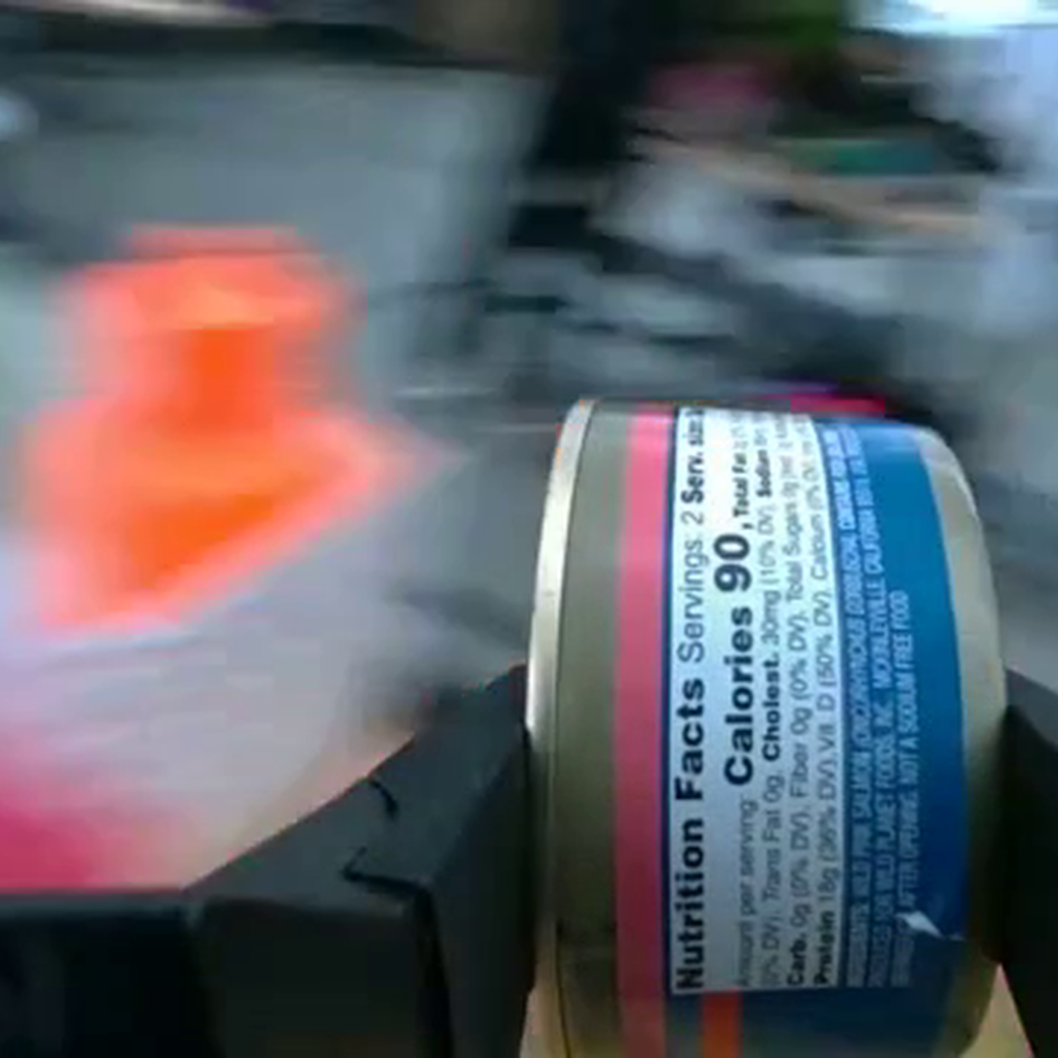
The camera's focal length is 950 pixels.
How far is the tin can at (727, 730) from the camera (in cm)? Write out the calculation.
Physical span ~ 4.2 cm
Opposite edges: (533, 730), (997, 730)
Span in the image = 997 - 533 = 464 px
Depth = focal length * physical span / span in the image = 950 * 4.2 / 464 = 8.6 cm
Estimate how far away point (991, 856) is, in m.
0.085
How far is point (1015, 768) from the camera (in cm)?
8.4
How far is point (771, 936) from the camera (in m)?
0.083
